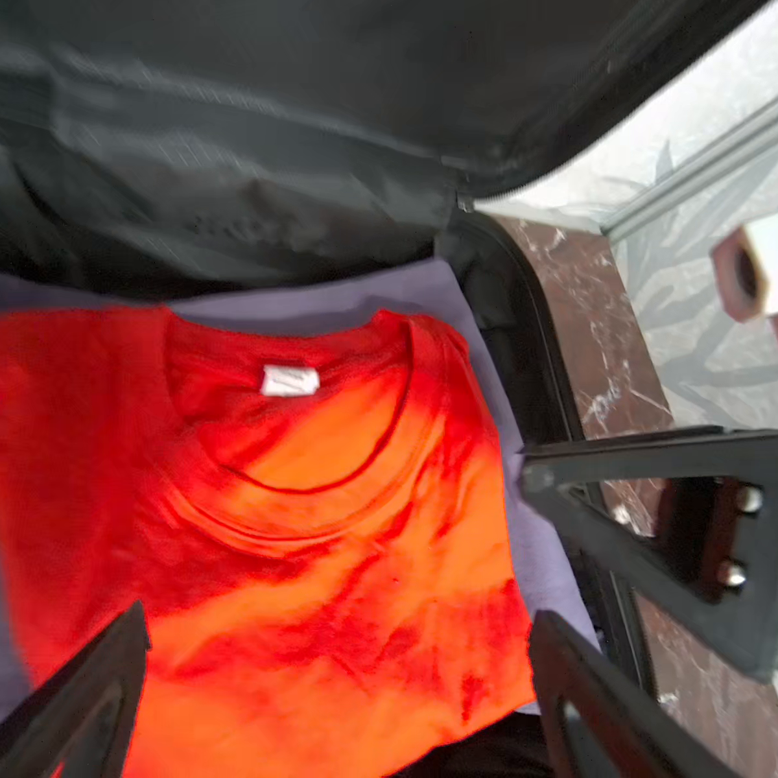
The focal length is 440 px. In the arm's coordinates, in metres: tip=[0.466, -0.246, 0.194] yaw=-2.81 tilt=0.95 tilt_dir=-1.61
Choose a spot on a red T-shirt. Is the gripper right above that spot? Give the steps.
Red T-shirt: pixel (298, 525)
Going straight down, the gripper lands at: (217, 614)
Offset right in the picture ≈ 0.036 m
Offset up in the picture ≈ 0.035 m
Picture right, in the arm's axes = (cos(yaw), sin(yaw)) = (cos(-2.81), sin(-2.81)) = (-0.946, -0.326)
Picture up, in the arm's axes = (-sin(yaw), cos(yaw)) = (0.326, -0.946)
Move = offset right × picture right + offset up × picture up = 0.036 × (-0.946, -0.326) + 0.035 × (0.326, -0.946) = (-0.023, -0.045) m
Goal = tip + move = (0.466, -0.246) + (-0.023, -0.045) = (0.443, -0.291) m
Length of the move = √((-0.023)² + (-0.045)²) = 0.051 m
Lined up (within 0.02 m)? 0.051 ≥ 0.02, so no
